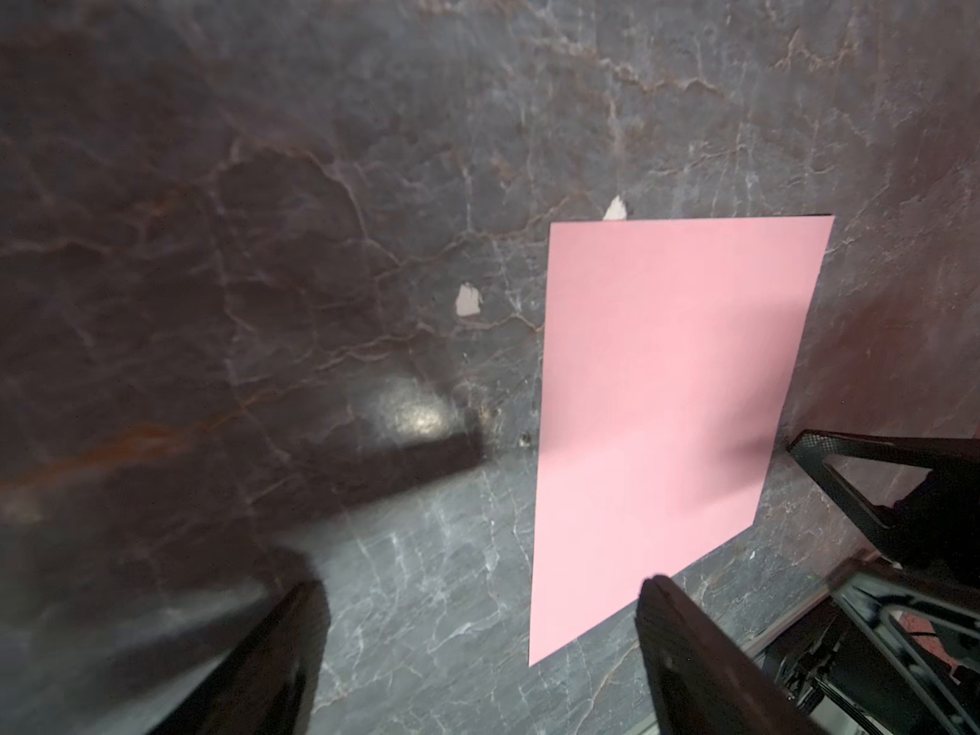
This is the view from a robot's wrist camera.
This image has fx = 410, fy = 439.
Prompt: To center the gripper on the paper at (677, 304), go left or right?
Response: right

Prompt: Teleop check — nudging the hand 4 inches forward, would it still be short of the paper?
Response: no

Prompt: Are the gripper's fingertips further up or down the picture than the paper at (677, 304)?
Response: down

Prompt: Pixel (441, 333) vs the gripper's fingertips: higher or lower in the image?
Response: higher

